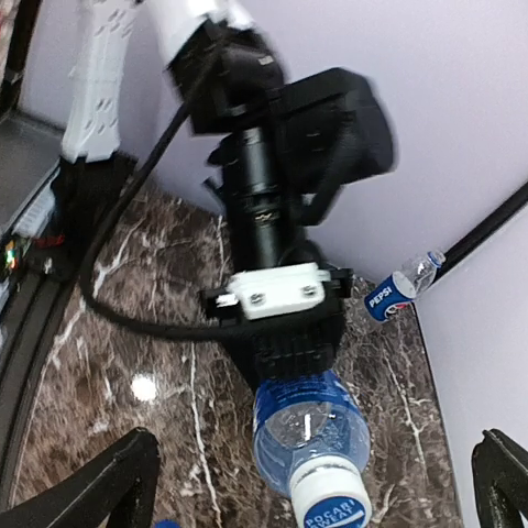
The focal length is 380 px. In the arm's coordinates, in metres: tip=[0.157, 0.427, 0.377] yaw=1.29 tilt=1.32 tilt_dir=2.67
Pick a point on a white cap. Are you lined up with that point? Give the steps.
White cap: pixel (328, 490)
Where the gripper would land if lowered vertically: (114, 516)
Gap right in the picture ≈ 0.030 m
Gap up in the picture ≈ 0.000 m
Picture right, in the arm's axes = (cos(yaw), sin(yaw)) = (cos(1.29), sin(1.29)) = (0.277, 0.961)
Picture up, in the arm's axes = (-sin(yaw), cos(yaw)) = (-0.961, 0.277)
Move = gap right · picture right + gap up · picture up = 0.030 · (0.277, 0.961) + 0.000 · (-0.961, 0.277) = (0.008, 0.029) m
New position = tip + move = (0.157, 0.427) + (0.008, 0.029) = (0.165, 0.456) m
Distance to move = √(0.008² + 0.029²) = 0.030 m
Lined up (within 0.02 m)? 0.030 ≥ 0.02, so no
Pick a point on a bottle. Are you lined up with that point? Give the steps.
Bottle: pixel (310, 429)
Where the gripper would land if lowered vertically: (114, 516)
Gap right in the picture ≈ 0.037 m
Gap up in the picture ≈ 0.035 m
Picture right, in the arm's axes = (cos(yaw), sin(yaw)) = (cos(1.29), sin(1.29)) = (0.277, 0.961)
Picture up, in the arm's axes = (-sin(yaw), cos(yaw)) = (-0.961, 0.277)
Move = gap right · picture right + gap up · picture up = 0.037 · (0.277, 0.961) + 0.035 · (-0.961, 0.277) = (-0.023, 0.045) m
New position = tip + move = (0.157, 0.427) + (-0.023, 0.045) = (0.134, 0.472) m
Distance to move = √((-0.023)² + 0.045²) = 0.051 m
Lined up (within 0.02 m)? 0.051 ≥ 0.02, so no
